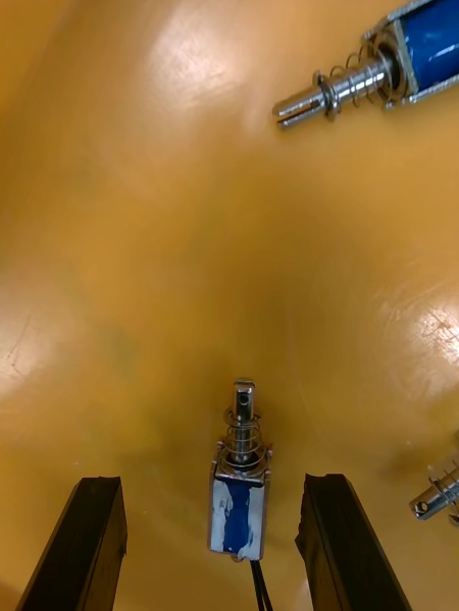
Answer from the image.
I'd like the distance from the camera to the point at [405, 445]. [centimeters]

11.6 cm, roughly.

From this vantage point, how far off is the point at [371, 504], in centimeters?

Somewhere near 12.4 cm.

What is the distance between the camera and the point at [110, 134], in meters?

Maybe 0.085 m.

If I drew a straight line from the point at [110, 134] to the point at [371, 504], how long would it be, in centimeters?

The distance is about 12.6 cm.

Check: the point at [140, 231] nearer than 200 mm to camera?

Yep

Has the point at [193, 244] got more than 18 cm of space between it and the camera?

Nope

